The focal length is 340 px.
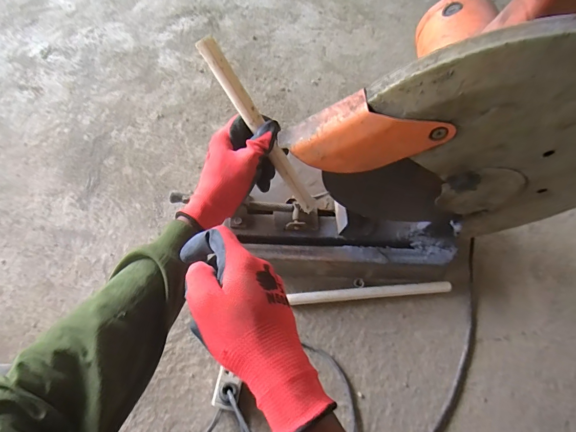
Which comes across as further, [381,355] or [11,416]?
[381,355]

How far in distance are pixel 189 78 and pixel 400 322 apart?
0.794 meters

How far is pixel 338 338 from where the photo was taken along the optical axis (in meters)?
0.674

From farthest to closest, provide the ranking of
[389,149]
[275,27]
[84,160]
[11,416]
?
[275,27]
[84,160]
[389,149]
[11,416]

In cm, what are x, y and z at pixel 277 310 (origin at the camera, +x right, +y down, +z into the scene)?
(-0.9, 7.3, 26.8)

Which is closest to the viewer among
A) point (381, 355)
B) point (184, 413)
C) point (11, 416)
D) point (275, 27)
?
point (11, 416)

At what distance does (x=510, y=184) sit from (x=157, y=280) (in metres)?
0.393

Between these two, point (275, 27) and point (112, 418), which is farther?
point (275, 27)

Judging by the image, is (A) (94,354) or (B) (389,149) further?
(B) (389,149)

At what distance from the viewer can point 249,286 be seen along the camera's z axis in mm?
258

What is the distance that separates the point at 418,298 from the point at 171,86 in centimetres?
80.7

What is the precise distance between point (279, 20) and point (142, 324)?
1.047 metres

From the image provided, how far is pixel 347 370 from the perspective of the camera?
2.138ft

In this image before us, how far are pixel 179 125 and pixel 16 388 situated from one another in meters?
0.727

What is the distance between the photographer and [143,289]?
31.5cm

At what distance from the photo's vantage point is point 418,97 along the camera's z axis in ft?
0.980

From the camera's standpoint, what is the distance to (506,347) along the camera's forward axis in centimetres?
70.4

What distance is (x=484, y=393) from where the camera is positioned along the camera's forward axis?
0.660m

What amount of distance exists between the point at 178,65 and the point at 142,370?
0.871 m

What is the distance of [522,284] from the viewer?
0.761 metres

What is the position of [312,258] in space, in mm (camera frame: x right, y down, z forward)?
(44, 81, 661)

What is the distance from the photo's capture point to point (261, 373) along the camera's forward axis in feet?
0.768

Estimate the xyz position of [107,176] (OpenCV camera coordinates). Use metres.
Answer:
(-0.433, -0.095, 0.781)
